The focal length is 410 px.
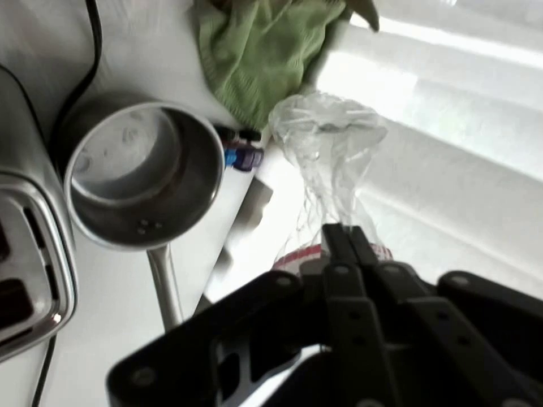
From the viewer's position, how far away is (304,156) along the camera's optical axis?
18.1 centimetres

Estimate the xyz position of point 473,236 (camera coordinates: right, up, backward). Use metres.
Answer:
(0.191, -0.031, -0.393)

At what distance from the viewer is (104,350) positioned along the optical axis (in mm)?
578

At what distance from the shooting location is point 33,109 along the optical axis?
36.7 centimetres

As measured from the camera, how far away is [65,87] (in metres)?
0.388

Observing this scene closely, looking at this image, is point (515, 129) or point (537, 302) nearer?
point (537, 302)

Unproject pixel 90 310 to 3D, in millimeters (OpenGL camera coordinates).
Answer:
(-230, -136, -528)

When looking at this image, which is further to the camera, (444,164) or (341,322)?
(444,164)

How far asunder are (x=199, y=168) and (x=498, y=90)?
30.9 cm

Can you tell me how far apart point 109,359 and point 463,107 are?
55.9cm

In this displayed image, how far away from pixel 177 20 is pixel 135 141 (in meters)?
0.132

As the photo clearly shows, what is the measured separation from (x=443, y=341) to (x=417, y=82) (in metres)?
0.407

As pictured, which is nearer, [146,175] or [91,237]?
[91,237]

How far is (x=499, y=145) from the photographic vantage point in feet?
1.282

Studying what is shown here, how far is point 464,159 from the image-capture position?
15.90 inches

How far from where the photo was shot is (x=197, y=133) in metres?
0.433

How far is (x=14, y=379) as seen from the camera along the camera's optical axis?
506 millimetres

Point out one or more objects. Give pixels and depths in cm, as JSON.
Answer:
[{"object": "metal pot", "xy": [142, 174], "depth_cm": 46.8}]
